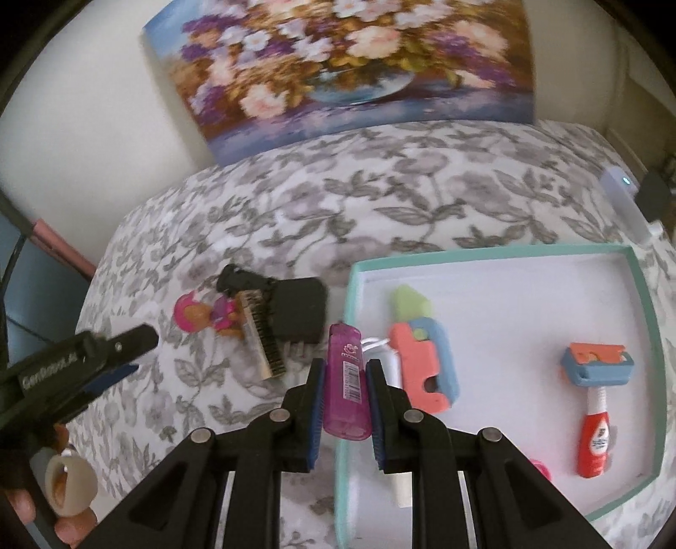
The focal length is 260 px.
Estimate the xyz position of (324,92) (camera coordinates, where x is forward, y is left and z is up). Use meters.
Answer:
(0.305, 0.028, 0.313)

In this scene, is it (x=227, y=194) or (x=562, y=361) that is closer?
(x=562, y=361)

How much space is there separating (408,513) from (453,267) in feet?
0.646

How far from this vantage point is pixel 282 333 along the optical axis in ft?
0.663

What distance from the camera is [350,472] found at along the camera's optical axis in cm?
16.3

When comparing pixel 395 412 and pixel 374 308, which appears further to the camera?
pixel 374 308

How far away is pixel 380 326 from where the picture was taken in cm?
20.5

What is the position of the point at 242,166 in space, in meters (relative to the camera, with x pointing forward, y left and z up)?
(0.404, 0.182, 0.238)

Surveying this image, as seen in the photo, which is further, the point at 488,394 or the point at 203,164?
the point at 203,164

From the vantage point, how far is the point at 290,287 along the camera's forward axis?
21.4cm

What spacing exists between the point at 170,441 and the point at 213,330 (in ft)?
0.486

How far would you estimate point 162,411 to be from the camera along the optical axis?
236mm

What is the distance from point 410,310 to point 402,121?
1.037 ft

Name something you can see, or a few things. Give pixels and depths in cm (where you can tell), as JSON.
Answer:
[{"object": "black toy car", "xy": [238, 279], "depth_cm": 24.0}, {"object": "flower painting", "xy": [338, 63]}, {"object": "toy razor", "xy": [595, 392]}, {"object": "black charger", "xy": [298, 308], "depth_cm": 20.8}, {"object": "pink lighter", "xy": [346, 382], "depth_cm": 10.4}, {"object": "blue light", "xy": [625, 203]}]

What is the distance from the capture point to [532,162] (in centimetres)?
23.2

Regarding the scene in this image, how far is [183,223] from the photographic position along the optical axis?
15.27 inches

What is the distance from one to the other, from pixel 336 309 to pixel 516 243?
0.597 ft

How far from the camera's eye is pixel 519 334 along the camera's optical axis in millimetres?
167
